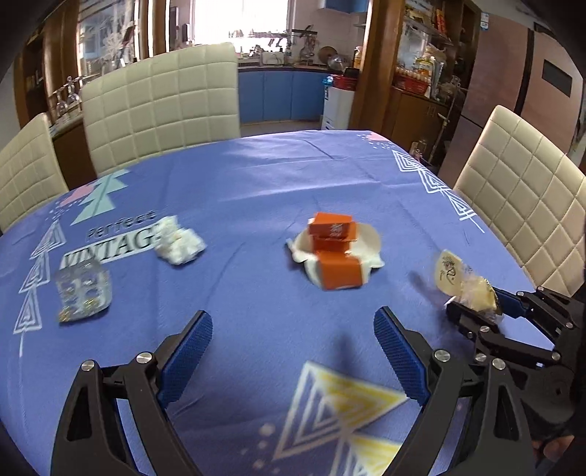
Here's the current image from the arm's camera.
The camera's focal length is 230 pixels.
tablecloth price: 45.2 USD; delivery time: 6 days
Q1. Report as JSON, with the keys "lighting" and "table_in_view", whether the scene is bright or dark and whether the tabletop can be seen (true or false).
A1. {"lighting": "bright", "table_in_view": true}

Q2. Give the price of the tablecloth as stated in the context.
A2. 45.2 USD

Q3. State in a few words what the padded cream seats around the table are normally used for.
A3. Sitting on

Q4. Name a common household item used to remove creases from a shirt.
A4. A clothes iron

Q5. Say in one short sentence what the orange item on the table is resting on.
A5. The orange item is resting on a white object on the table.

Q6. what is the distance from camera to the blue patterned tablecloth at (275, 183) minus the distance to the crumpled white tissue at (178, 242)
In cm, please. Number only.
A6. 9.4

